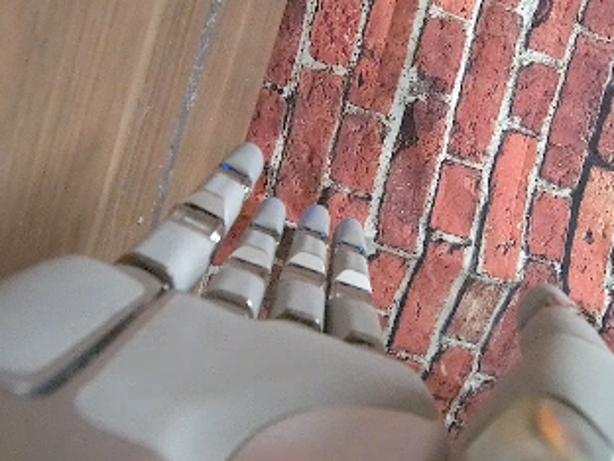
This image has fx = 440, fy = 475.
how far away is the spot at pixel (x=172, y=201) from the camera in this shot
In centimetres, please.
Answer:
34.5 centimetres.
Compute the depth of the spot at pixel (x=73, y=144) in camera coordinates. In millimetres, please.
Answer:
191 millimetres.
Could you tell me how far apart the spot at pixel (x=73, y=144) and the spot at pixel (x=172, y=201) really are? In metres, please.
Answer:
0.154 metres.
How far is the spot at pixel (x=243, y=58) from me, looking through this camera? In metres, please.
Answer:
0.406 metres.
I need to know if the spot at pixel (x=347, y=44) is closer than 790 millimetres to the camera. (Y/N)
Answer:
Y.
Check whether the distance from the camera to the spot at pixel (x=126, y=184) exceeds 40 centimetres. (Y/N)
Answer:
N.
